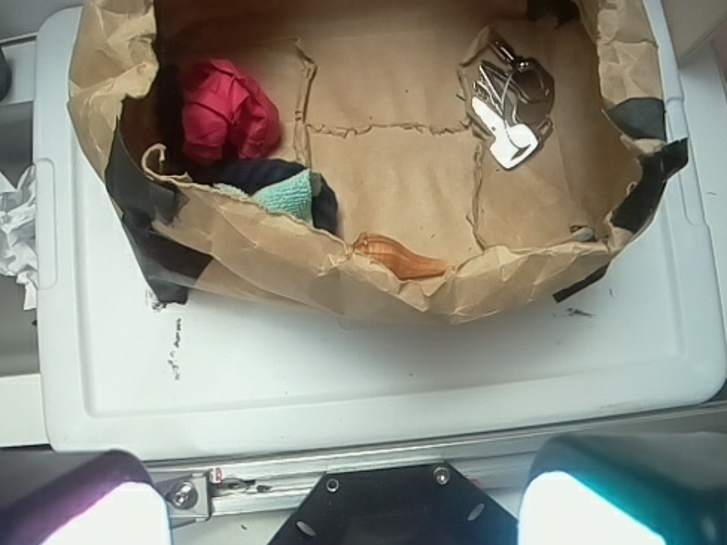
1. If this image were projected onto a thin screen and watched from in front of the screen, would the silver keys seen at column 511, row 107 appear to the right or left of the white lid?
right
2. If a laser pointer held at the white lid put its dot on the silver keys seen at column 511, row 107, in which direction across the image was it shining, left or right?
right
